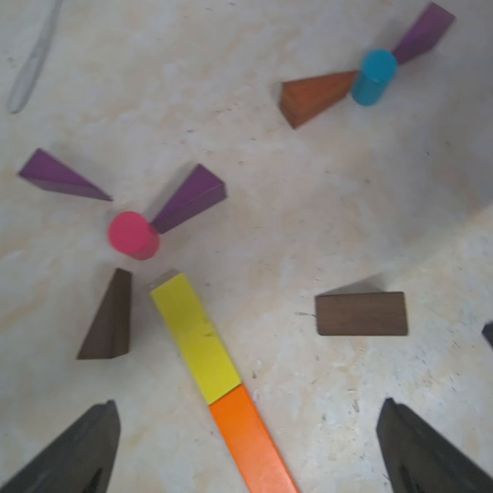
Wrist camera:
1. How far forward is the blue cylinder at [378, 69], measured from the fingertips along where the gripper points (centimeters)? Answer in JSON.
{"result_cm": 20.5}
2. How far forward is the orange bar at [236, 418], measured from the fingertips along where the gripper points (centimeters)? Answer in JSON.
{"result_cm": 7.0}
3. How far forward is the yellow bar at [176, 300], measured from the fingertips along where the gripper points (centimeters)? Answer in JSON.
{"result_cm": 11.5}
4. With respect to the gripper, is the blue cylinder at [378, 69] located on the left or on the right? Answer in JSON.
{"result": "right"}
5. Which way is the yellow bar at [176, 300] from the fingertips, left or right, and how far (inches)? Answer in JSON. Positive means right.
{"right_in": -1.9}
